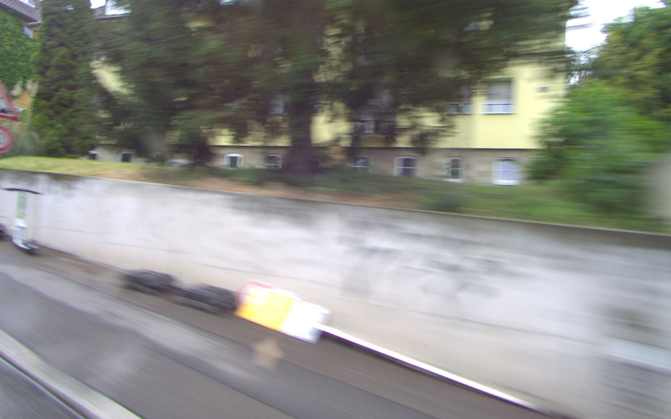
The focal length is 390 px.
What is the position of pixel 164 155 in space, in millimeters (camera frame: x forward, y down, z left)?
(6778, -881, 2938)

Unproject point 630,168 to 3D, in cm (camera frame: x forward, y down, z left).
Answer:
(568, -59, -439)

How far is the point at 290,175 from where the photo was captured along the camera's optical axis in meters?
9.22

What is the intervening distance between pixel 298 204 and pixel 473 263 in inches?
86.7

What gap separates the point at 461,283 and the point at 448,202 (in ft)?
5.76

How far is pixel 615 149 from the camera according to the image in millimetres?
6082

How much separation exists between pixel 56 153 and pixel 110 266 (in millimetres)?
13352

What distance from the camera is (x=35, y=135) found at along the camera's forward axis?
54.6 ft

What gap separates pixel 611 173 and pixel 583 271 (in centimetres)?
346

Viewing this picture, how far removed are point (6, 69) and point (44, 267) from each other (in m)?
29.9

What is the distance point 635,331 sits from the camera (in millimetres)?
2673

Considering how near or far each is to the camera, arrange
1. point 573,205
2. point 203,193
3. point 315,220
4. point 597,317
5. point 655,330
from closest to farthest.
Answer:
1. point 655,330
2. point 597,317
3. point 315,220
4. point 573,205
5. point 203,193

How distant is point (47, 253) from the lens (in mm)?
7686

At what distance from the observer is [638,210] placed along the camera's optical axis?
5.00 meters

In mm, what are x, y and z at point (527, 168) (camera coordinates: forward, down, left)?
(12683, -1282, -6353)

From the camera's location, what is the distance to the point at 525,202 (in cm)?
567

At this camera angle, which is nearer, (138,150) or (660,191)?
(660,191)

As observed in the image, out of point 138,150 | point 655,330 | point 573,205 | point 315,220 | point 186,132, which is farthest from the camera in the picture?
point 138,150

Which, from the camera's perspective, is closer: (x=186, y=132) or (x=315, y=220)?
(x=315, y=220)

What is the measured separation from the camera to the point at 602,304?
3.04 meters

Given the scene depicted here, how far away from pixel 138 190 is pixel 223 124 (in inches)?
74.9

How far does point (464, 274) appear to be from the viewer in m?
3.63

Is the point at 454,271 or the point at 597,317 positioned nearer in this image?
the point at 597,317
